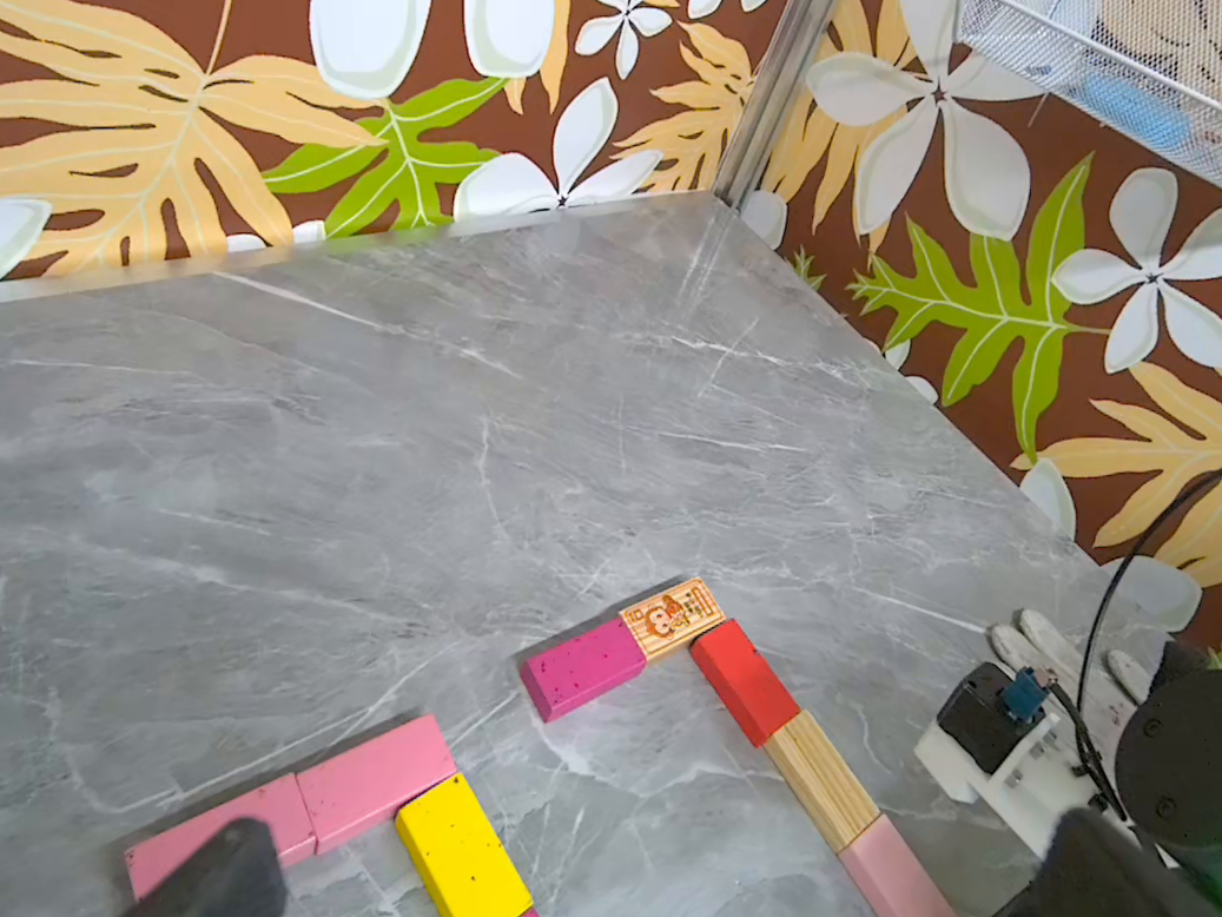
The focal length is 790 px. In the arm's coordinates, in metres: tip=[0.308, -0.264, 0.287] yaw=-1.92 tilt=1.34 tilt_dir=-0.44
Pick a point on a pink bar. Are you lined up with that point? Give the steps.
Pink bar: pixel (361, 784)
Going straight down, the gripper lands: below the image
Offset right in the image ≈ -0.038 m
Offset up in the image ≈ 0.118 m
Image right, in the arm's axes = (cos(yaw), sin(yaw)) = (cos(-1.92), sin(-1.92)) = (-0.342, -0.940)
Image up, in the arm's axes = (-sin(yaw), cos(yaw)) = (0.940, -0.342)
Move = offset right × image right + offset up × image up = -0.038 × (-0.342, -0.940) + 0.118 × (0.940, -0.342) = (0.124, -0.005) m
Goal = tip + move = (0.308, -0.264) + (0.124, -0.005) = (0.432, -0.269) m
Length of the move = √(0.124² + (-0.005)²) = 0.124 m
Lined up (within 0.02 m)? 0.124 ≥ 0.02, so no
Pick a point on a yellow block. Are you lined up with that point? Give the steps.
Yellow block: pixel (479, 891)
Going straight down, the gripper lands: below the image
Offset right in the image ≈ 0.019 m
Offset up in the image ≈ 0.087 m
Image right, in the arm's axes = (cos(yaw), sin(yaw)) = (cos(-1.92), sin(-1.92)) = (-0.342, -0.940)
Image up, in the arm's axes = (-sin(yaw), cos(yaw)) = (0.940, -0.342)
Move = offset right × image right + offset up × image up = 0.019 × (-0.342, -0.940) + 0.087 × (0.940, -0.342) = (0.075, -0.048) m
Goal = tip + move = (0.308, -0.264) + (0.075, -0.048) = (0.383, -0.312) m
Length of the move = √(0.075² + (-0.048)²) = 0.089 m
Lined up (within 0.02 m)? 0.089 ≥ 0.02, so no
